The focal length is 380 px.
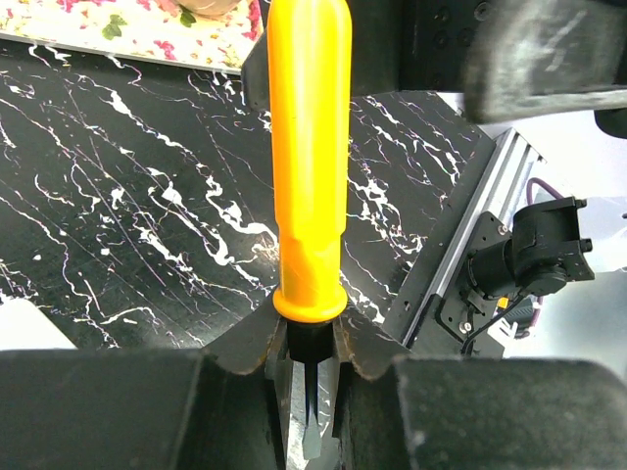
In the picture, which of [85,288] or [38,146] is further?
[38,146]

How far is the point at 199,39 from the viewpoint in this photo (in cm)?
44.3

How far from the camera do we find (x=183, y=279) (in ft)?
1.146

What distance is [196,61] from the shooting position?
0.432m

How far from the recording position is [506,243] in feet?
1.459

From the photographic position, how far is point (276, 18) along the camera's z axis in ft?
0.227

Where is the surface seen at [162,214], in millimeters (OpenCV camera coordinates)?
(-145, -22, 361)

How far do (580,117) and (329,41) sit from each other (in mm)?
690

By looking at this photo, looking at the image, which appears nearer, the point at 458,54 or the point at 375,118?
the point at 458,54

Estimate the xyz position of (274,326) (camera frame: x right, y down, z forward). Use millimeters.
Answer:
(-10, 22, 96)

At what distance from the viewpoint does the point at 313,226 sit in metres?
0.083

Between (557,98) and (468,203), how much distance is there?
1.688 ft

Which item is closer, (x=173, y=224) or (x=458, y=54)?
(x=458, y=54)

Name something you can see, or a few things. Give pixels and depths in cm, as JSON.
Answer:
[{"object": "orange-handled screwdriver", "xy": [310, 157], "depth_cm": 7.7}]

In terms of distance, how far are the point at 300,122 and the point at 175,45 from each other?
43.1 cm

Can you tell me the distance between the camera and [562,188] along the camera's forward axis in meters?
0.667

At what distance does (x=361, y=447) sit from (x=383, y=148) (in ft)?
1.597

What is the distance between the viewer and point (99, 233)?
0.333m
